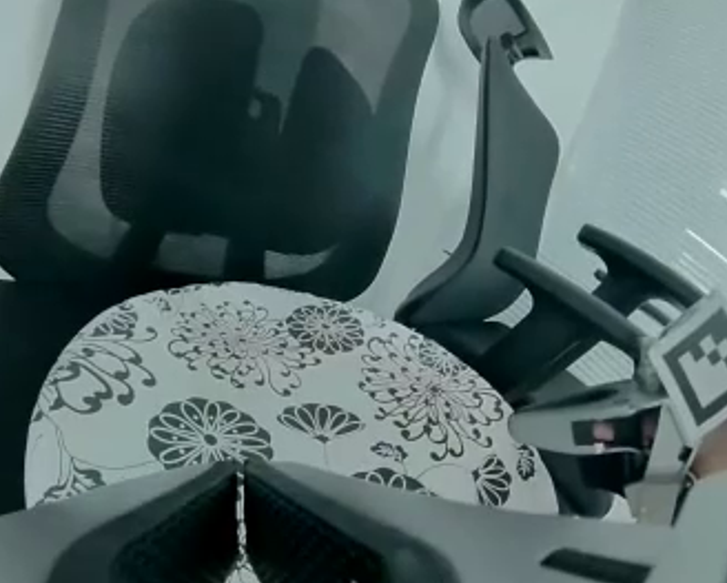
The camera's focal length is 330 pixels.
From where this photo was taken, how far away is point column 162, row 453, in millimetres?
133 mm, roughly.
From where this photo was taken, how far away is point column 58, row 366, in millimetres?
122 mm, roughly.
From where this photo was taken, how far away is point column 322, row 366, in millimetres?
299 mm, roughly.
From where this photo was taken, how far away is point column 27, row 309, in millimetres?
162 mm, roughly.
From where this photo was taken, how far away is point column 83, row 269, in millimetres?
240 mm, roughly.
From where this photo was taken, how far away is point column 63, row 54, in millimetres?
154 mm, roughly.
